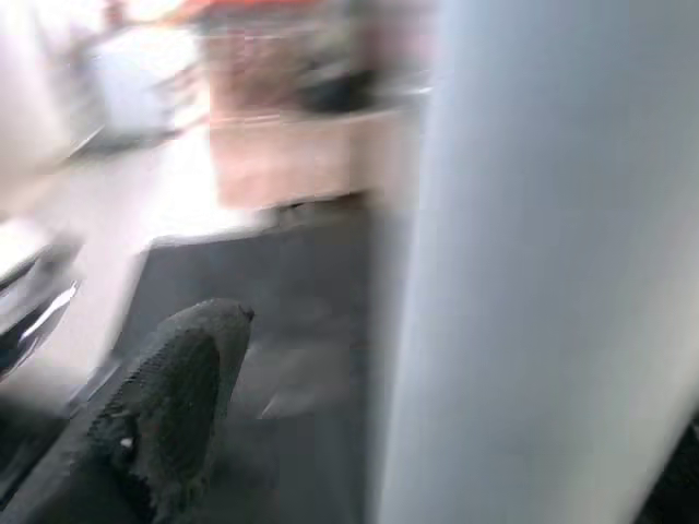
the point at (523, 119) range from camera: 2.2 inches.
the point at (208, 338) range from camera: 2.9 inches.
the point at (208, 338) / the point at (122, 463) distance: 0.8 inches.
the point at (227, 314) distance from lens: 3.1 inches.
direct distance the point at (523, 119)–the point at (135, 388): 2.5 inches.
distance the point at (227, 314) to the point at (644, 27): 2.8 inches.
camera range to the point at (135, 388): 2.4 inches.
